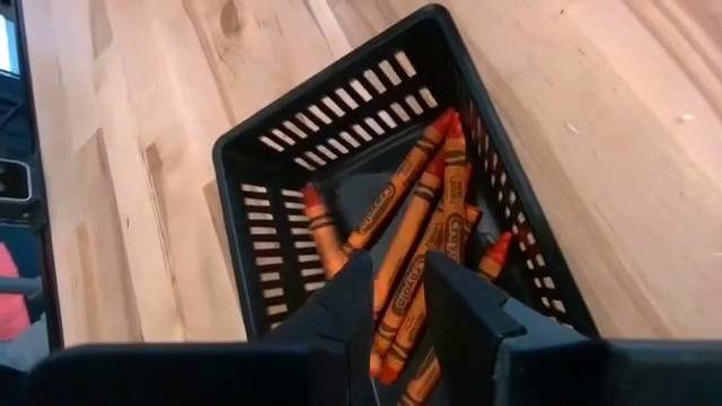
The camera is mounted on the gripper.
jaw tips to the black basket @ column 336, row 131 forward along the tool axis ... 7 centimeters
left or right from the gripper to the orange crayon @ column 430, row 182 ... Right
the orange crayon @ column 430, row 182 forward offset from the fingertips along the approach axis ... 6 centimeters
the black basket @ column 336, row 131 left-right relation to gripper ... Left
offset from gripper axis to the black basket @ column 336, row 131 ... Left: 3 centimeters; up: 3 centimeters
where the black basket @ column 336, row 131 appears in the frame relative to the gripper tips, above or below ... Above
